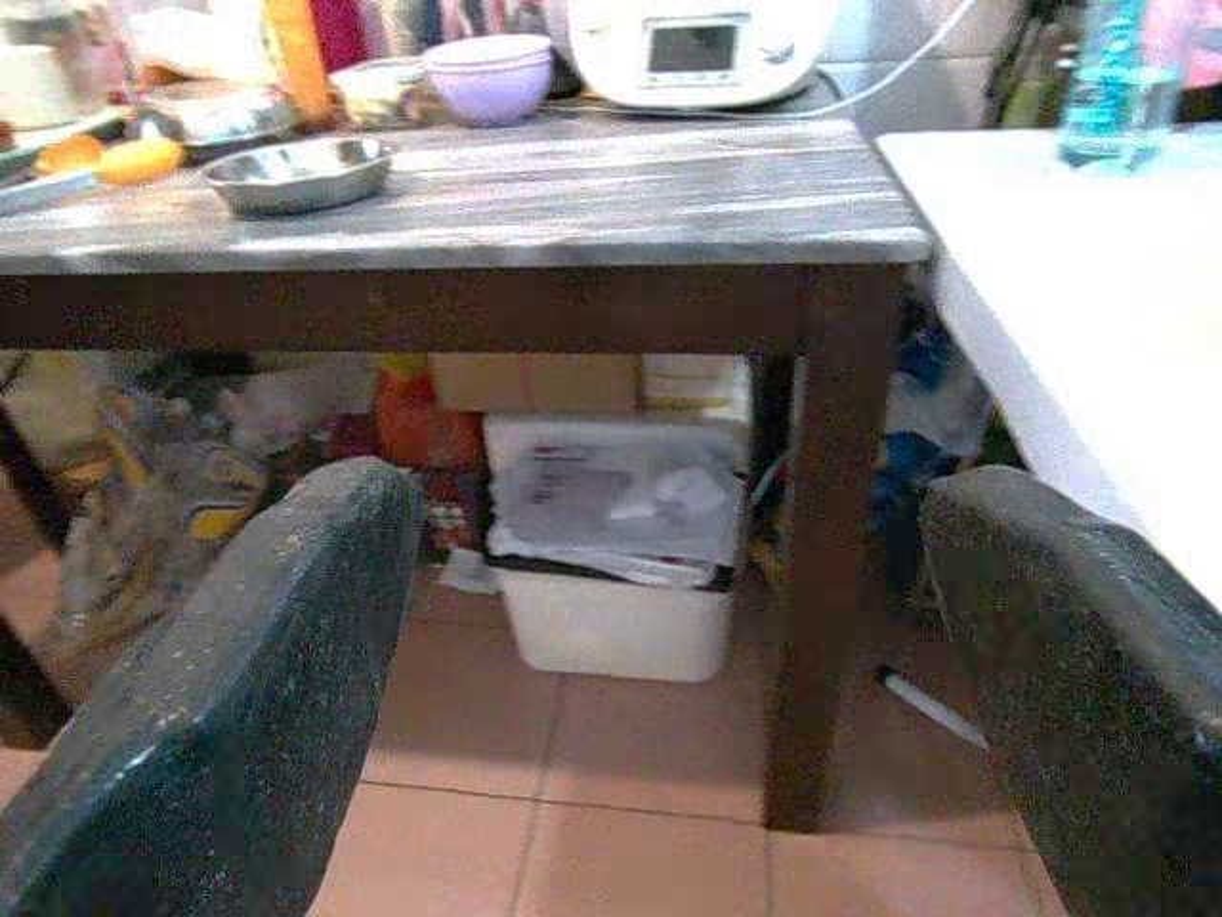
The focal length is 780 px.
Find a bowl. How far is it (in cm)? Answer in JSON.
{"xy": [489, 81], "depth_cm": 81.9}
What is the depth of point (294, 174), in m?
0.672
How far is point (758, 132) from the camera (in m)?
0.745
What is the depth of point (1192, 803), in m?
0.057
